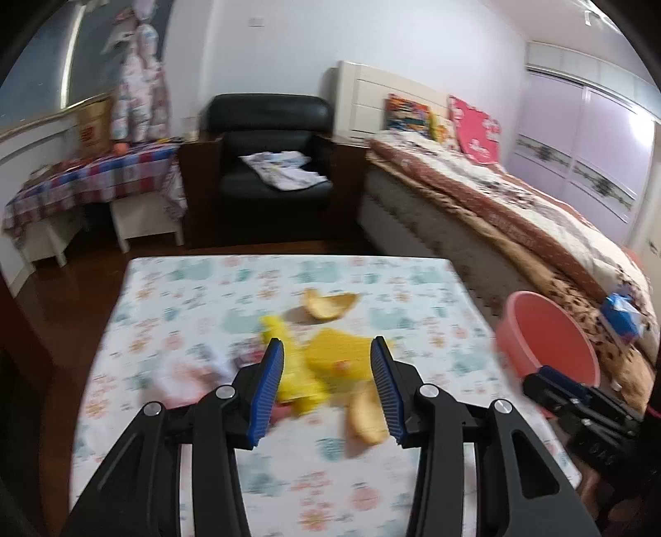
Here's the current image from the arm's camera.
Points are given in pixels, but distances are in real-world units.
From the point at [232, 269] to the point at [347, 172] it is 102 cm.
In this image, the depth of the point at [347, 172] is roughly 118 cm.
From the viewpoint of this photo, the point at [397, 162] is 108 cm away.
